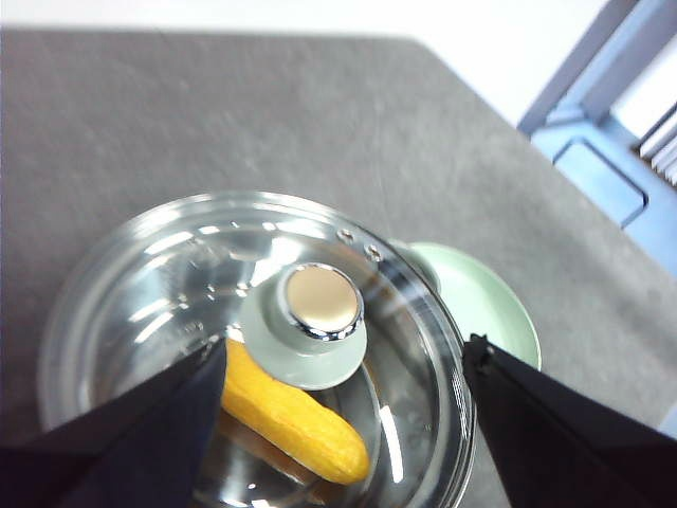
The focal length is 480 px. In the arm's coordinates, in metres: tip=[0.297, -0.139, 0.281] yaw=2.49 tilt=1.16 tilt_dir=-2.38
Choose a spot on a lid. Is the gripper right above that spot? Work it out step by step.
Lid: pixel (167, 285)
Where the gripper would land: below the image
Error right in the image ≈ -0.069 m
Error up in the image ≈ 0.135 m
Image right, in the arm's axes = (cos(yaw), sin(yaw)) = (cos(2.49), sin(2.49)) = (-0.795, 0.606)
Image up, in the arm's axes = (-sin(yaw), cos(yaw)) = (-0.606, -0.795)
Move = error right · image right + error up · image up = -0.069 · (-0.795, 0.606) + 0.135 · (-0.606, -0.795) = (-0.027, -0.149) m
Goal = tip + move = (0.297, -0.139) + (-0.027, -0.149) = (0.270, -0.288) m
Distance to move = √((-0.027)² + (-0.149)²) = 0.151 m
Lined up (within 0.02 m)? 0.151 ≥ 0.02, so no
